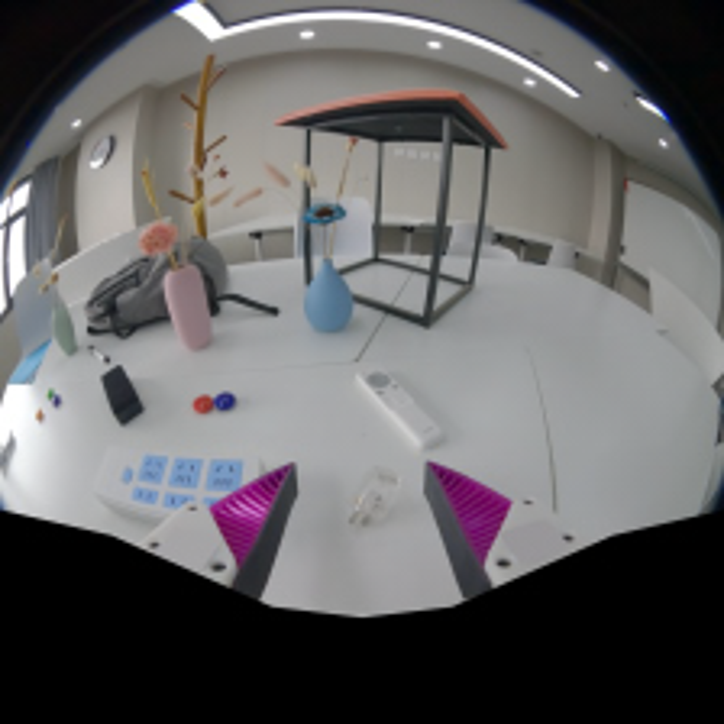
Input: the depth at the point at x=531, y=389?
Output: 39.4 cm
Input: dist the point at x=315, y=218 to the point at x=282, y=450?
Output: 33.5 cm
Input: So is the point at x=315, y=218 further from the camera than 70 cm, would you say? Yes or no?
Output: No
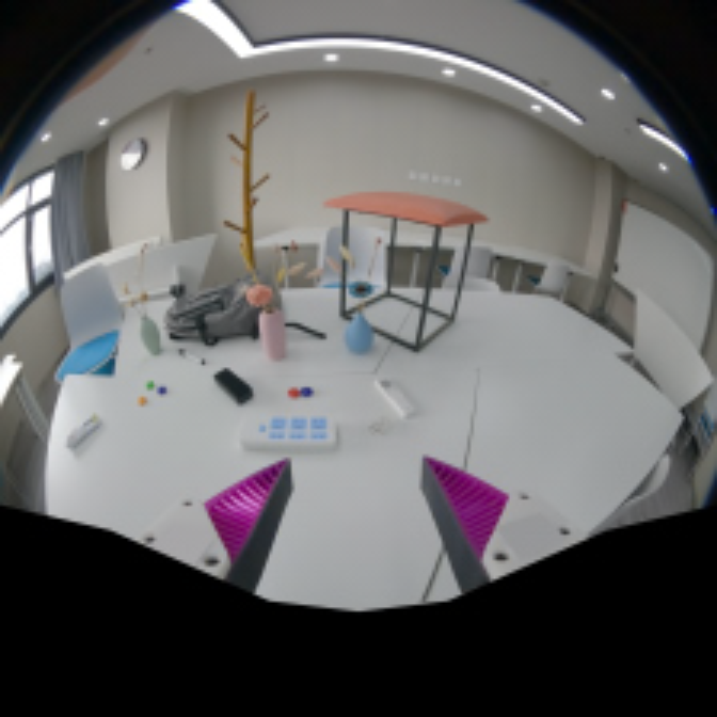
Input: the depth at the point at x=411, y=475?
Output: 53.6 cm
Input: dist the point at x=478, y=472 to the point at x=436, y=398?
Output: 24.9 cm
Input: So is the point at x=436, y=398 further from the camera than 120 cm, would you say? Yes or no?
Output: No
